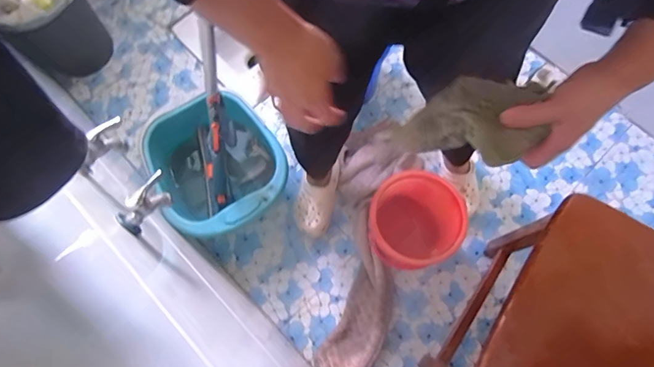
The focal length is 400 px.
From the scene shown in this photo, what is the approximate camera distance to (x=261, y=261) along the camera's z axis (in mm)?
1101

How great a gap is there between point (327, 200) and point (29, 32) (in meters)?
0.866

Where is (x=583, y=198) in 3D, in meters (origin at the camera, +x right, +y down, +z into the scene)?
(0.431, 0.026, 0.679)

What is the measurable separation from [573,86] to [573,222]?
0.352 meters

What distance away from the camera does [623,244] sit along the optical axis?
0.643 metres

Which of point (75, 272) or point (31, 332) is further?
point (75, 272)

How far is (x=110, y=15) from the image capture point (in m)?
1.360

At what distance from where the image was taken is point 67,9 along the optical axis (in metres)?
1.063

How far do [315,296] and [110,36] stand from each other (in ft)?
3.360

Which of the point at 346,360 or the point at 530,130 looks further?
the point at 346,360

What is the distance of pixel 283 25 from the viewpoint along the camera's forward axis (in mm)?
388

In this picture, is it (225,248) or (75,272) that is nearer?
(75,272)

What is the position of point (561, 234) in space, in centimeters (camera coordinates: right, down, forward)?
(38.2, 8.3, 65.7)

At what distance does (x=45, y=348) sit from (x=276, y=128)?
2.533 ft

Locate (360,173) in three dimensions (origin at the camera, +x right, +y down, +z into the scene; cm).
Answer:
(9.2, -2.9, 111.5)

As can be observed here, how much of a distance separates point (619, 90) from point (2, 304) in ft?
3.287

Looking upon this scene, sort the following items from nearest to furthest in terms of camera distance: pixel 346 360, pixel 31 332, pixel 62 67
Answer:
pixel 31 332, pixel 346 360, pixel 62 67

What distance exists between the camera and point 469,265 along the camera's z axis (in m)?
1.093

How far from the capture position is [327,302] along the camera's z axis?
3.472 feet

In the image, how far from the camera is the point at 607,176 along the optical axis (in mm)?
1152

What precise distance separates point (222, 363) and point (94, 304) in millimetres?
312

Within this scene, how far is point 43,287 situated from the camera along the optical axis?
809 mm

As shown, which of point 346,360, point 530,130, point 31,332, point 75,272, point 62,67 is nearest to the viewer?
point 530,130
